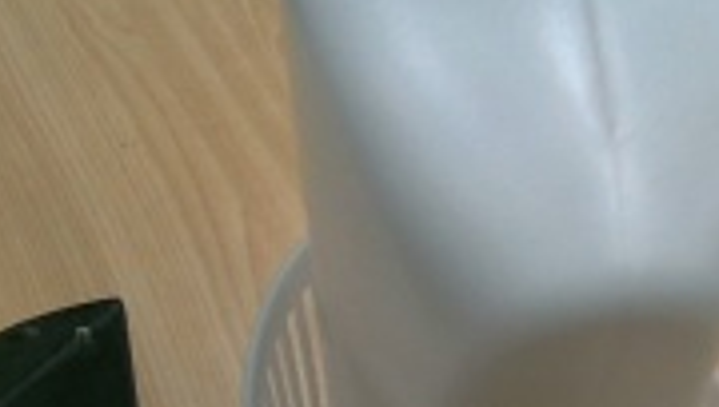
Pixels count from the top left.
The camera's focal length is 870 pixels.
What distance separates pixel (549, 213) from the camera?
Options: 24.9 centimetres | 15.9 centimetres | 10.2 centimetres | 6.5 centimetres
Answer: 6.5 centimetres
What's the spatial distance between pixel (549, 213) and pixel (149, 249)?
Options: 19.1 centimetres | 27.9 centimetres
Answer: 27.9 centimetres
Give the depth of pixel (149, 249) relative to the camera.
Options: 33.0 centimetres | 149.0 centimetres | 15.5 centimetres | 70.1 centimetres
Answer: 33.0 centimetres
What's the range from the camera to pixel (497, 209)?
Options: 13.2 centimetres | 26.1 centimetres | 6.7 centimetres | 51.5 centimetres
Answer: 6.7 centimetres
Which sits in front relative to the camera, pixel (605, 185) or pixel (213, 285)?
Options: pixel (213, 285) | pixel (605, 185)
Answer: pixel (605, 185)
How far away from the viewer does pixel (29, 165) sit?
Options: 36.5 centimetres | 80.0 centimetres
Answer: 36.5 centimetres
